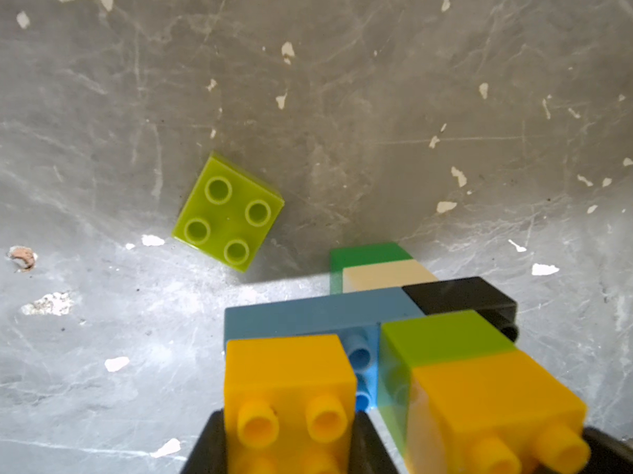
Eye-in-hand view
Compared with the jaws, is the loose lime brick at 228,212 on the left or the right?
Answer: left
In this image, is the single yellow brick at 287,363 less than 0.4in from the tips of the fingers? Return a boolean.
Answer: False
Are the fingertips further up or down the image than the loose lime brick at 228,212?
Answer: Down
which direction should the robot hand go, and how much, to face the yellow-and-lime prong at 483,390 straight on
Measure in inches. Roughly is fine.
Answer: right: 2 / up: 1
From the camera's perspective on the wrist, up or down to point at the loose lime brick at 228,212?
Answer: up
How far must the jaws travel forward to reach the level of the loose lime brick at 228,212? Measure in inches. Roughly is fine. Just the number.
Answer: 2
